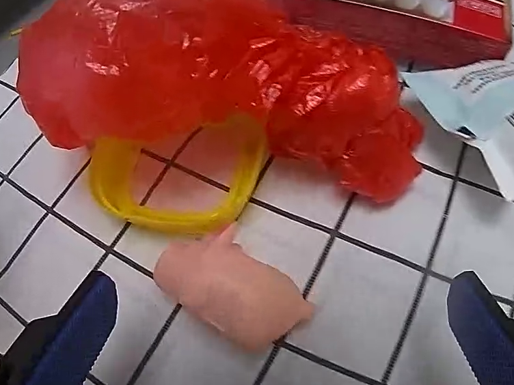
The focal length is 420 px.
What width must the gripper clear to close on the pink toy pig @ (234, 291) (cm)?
Approximately 2.5 centimeters.

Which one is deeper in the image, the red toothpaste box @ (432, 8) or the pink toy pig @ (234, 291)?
The red toothpaste box.

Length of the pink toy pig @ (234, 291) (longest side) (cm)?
Approximately 4.3 centimeters.

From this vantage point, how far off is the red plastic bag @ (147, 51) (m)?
Approximately 0.106 meters.

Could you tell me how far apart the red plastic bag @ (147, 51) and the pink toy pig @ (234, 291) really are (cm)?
Approximately 7.3 centimeters.

